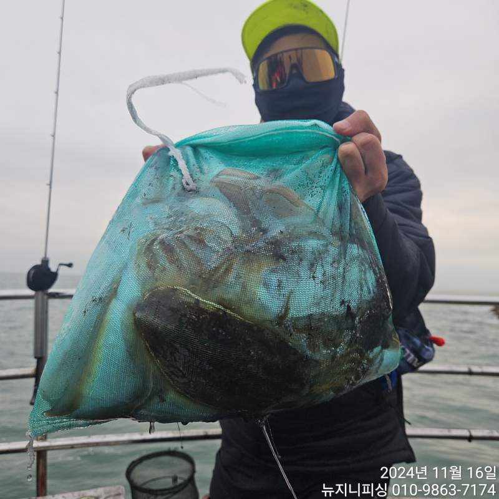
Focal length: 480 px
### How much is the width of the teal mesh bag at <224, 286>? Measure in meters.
0.407 m

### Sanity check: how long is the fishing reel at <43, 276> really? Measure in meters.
0.101 m

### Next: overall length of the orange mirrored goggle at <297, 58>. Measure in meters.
0.152 m

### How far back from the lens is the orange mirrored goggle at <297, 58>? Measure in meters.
0.879 m

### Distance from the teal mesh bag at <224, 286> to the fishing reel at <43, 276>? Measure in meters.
0.610 m

